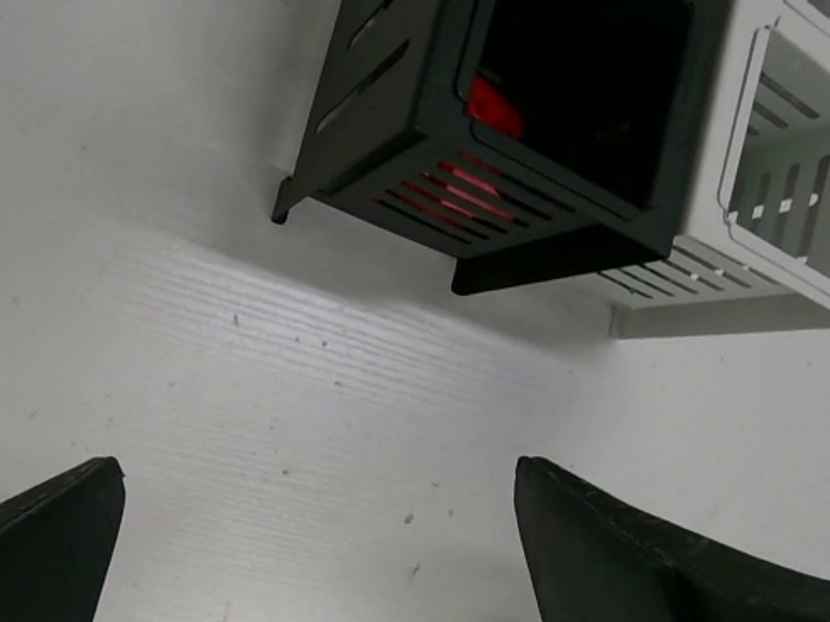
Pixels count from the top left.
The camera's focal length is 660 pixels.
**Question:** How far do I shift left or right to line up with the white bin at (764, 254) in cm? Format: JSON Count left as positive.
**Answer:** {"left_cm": -16.3}

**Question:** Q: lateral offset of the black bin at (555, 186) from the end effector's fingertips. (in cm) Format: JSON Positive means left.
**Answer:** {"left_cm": -7.3}

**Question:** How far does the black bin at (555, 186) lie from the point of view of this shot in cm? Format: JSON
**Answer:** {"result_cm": 20.4}

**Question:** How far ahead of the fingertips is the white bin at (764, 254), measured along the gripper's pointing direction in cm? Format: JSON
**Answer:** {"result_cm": 11.1}

